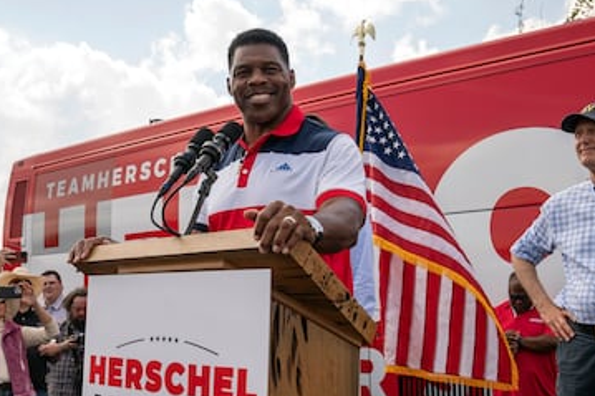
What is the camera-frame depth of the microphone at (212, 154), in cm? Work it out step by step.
Edges: (231, 120), (190, 179)
Physical size across the line of sight ≈ 18.4 cm
Apparent size = √((231 - 190)² + (179 - 120)²) = 72 px
Focal length ≈ 670 px
Distance = focal length × physical size / apparent size = 670 × 18.4 / 72 = 171.2 cm
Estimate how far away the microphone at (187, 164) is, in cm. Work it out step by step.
Edges: (210, 128), (158, 195)
Physical size across the line of sight ≈ 22.9 cm
Apparent size = √((210 - 158)² + (195 - 128)²) = 85 px
Distance = focal length × physical size / apparent size = 670 × 22.9 / 85 = 180.5 cm
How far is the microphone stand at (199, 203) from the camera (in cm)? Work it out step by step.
Edges: (209, 167), (191, 233)
Physical size across the line of sight ≈ 17.5 cm
Apparent size = √((209 - 191)² + (233 - 167)²) = 68 px
Distance = focal length × physical size / apparent size = 670 × 17.5 / 68 = 172.4 cm
